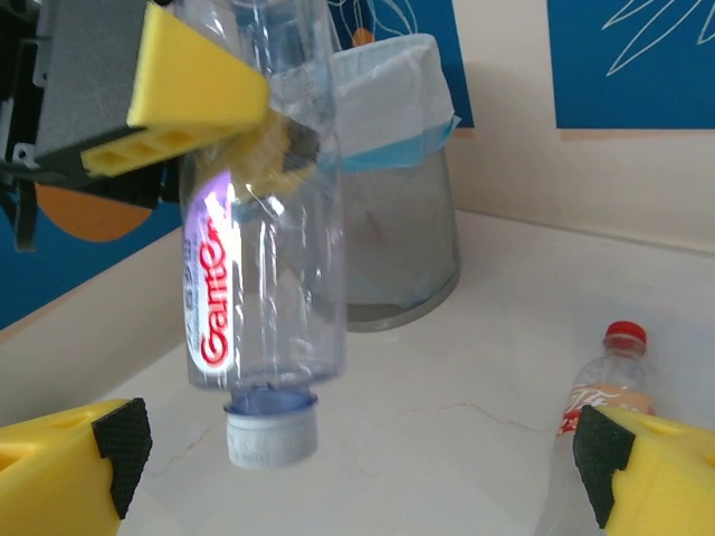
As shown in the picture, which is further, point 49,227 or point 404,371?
point 49,227

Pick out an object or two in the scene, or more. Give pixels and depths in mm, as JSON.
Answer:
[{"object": "red-capped bottle", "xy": [608, 385], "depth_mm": 311}]

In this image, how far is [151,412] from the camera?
1.769ft

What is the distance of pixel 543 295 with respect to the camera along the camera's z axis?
1.614 feet

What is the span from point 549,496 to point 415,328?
0.756 feet

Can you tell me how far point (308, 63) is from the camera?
0.146 metres

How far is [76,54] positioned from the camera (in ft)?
0.407

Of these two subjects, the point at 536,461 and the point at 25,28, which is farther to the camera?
the point at 536,461

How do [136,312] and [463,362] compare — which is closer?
[463,362]

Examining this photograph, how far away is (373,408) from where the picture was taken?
0.437 metres

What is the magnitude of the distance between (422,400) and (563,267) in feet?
0.796

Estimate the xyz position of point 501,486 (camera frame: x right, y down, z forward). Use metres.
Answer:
(0.112, 0.168, 0.336)

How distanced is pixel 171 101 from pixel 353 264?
14.28 inches

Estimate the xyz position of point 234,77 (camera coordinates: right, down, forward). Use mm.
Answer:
(-36, -56, 129)

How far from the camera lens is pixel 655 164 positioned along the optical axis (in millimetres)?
477

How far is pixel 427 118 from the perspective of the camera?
413 millimetres

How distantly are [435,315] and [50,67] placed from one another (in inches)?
17.77

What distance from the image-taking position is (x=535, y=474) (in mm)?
335
